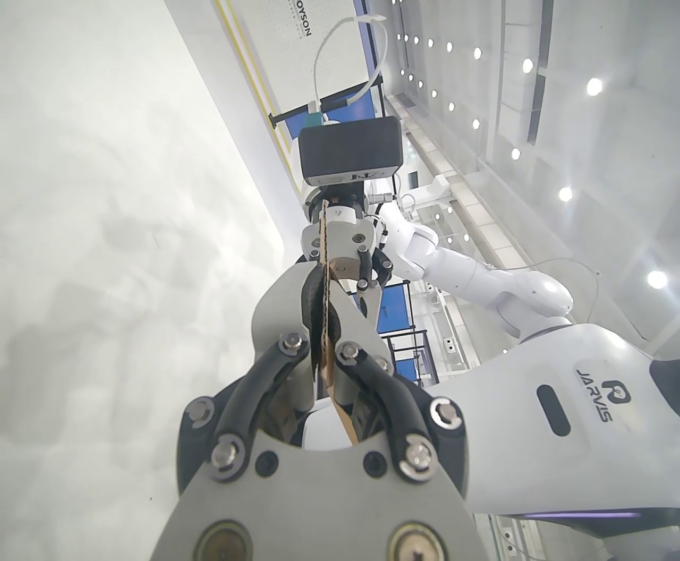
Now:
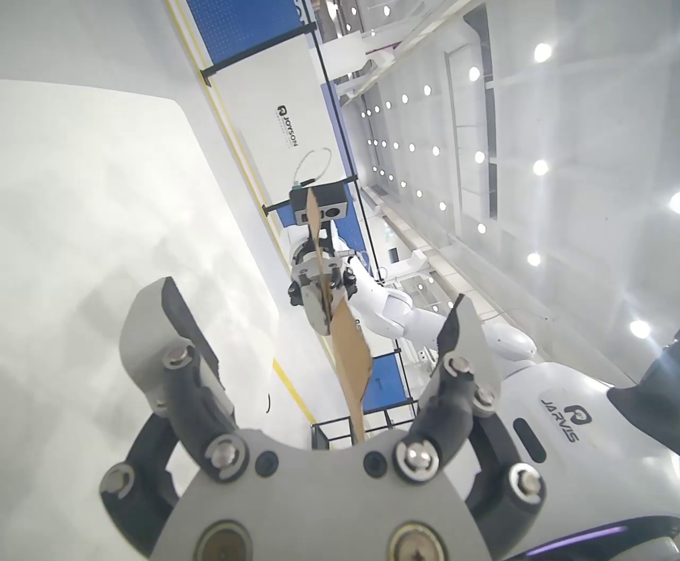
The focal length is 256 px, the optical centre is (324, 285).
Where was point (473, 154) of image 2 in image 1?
[521, 61]
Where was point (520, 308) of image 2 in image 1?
[539, 247]
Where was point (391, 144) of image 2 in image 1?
[425, 41]
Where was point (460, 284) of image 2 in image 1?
[480, 216]
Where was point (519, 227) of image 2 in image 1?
[558, 155]
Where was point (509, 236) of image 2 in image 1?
[544, 166]
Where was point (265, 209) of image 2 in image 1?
[273, 119]
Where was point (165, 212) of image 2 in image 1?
[122, 114]
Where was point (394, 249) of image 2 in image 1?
[414, 173]
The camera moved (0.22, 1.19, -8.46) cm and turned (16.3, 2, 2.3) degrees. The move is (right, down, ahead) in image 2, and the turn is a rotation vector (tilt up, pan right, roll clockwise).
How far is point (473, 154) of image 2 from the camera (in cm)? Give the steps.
Same point in image 1: (521, 61)
Lens distortion: too large to triangulate
Depth: about 445.1 cm
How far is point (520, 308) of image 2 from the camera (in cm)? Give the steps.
Same point in image 1: (539, 247)
Lens distortion: too large to triangulate
Depth: about 453.1 cm
